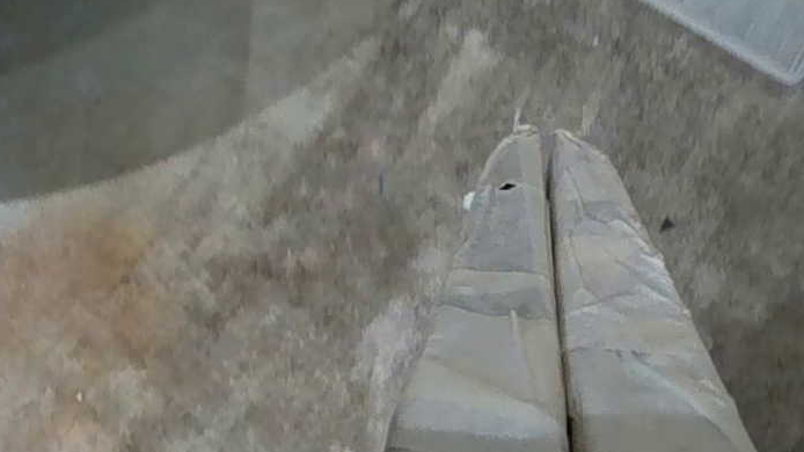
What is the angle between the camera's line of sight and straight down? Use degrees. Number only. 12
